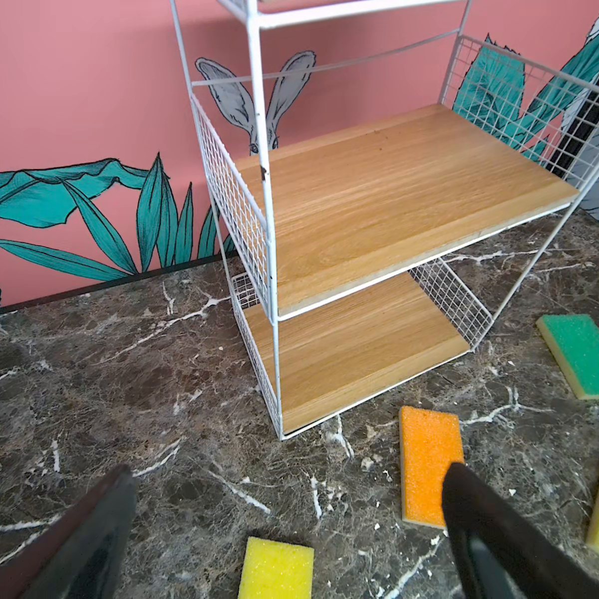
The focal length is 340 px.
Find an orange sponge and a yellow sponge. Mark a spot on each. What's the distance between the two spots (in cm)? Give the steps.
Orange sponge: pixel (430, 433), depth ~ 40.5 cm
Yellow sponge: pixel (277, 566), depth ~ 33.1 cm
Offset across the image ~ 20.5 cm
Depth offset = 40.5 - 33.1 = 7.4 cm
Straight-line distance = sqrt(offset across the image**2 + depth offset**2) = sqrt(20.5**2 + 7.4**2) = 21.8 cm
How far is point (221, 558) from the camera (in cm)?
35.3
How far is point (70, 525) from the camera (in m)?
0.071
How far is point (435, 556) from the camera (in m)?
0.350
